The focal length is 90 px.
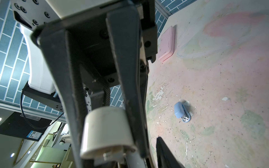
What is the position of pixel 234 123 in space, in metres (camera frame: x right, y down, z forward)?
(0.216, 0.073, 0.210)

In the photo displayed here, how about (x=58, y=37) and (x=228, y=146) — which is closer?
(x=58, y=37)

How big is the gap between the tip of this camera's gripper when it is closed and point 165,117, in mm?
312

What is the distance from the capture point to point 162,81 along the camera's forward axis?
0.480 meters

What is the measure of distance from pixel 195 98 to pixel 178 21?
1.567 feet

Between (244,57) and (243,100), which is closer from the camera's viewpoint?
(243,100)

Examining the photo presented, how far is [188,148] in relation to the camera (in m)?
0.268

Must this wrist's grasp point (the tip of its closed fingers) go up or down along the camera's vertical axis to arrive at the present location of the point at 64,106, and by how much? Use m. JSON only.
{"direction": "up", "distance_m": 0.041}

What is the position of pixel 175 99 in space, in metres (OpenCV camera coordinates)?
(0.153, 0.042, 0.367)

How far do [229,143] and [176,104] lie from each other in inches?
5.62

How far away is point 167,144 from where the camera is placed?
1.076 feet

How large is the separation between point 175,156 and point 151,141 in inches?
4.77

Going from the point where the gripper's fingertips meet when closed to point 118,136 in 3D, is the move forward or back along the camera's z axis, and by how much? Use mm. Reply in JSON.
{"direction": "back", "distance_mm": 49}

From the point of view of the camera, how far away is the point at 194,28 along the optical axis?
42.6cm

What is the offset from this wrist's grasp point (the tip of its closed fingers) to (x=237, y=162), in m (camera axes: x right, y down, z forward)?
(0.199, 0.086, 0.091)

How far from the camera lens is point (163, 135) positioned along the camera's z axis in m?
0.354

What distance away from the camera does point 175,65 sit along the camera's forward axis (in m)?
0.438

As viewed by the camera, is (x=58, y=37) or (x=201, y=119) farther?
(x=201, y=119)

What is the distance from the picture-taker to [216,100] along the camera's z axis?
25.4 centimetres

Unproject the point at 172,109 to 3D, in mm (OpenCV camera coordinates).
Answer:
(136, 78, 366)

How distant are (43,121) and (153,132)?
0.855 m

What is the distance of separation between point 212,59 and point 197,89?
103 millimetres

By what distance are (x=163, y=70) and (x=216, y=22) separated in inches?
10.08

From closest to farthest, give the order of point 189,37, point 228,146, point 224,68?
point 228,146 < point 224,68 < point 189,37

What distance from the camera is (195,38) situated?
39.8 cm

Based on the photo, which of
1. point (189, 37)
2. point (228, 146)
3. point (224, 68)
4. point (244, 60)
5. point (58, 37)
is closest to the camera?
point (58, 37)

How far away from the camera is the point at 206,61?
321mm
